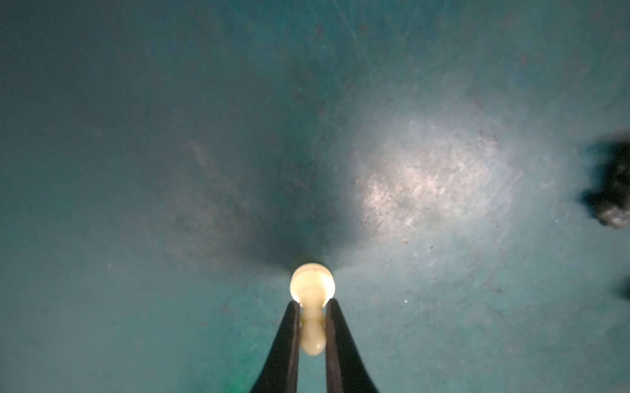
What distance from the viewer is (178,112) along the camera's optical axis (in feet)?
0.263

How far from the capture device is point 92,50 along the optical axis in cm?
7.3

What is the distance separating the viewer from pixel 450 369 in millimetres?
136

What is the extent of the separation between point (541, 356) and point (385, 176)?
14.2 centimetres

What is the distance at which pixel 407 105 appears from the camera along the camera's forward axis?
0.253ft

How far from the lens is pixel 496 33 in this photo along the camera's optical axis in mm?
68

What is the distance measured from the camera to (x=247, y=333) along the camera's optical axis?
128 mm

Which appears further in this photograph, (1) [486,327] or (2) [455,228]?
(1) [486,327]

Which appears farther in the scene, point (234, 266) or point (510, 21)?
point (234, 266)

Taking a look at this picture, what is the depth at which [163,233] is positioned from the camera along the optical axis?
0.332 feet

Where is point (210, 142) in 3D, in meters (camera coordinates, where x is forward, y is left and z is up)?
(0.084, 0.040, 0.020)

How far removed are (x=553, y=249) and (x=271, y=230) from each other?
0.124m

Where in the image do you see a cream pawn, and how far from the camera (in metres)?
(312,284), 0.097 metres

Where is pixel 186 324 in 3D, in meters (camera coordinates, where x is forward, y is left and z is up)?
(0.126, 0.073, -0.068)

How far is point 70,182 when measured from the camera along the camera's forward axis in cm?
9.2

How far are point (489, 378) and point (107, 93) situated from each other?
0.771 ft
